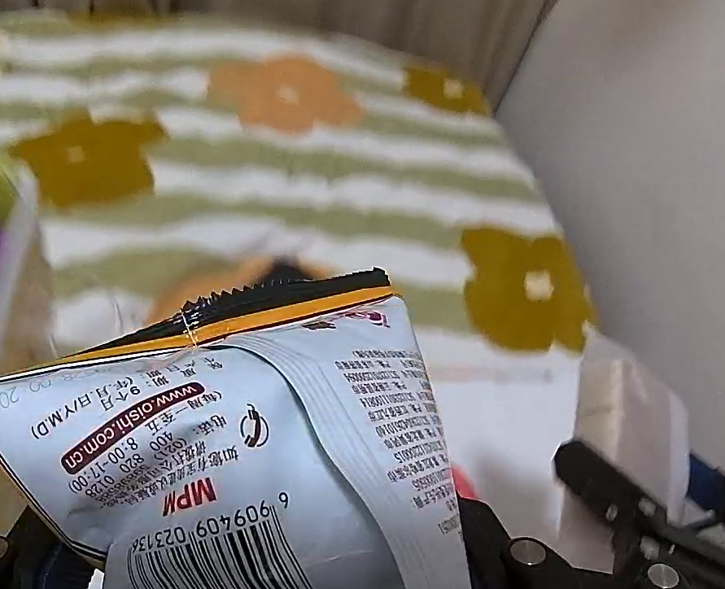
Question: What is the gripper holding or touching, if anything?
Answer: The gripper appears to be holding a silvery packet with a black and orange top edge.

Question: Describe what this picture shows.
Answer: A shiny packet printed with text and a barcode is seen up close between black gripper parts, above a striped cloth with large flowers.

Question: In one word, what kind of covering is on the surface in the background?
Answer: Cloth

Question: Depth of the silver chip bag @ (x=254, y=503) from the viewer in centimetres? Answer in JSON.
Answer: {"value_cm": 5.9}

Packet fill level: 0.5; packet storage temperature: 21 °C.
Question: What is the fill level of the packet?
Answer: It is 0.5.

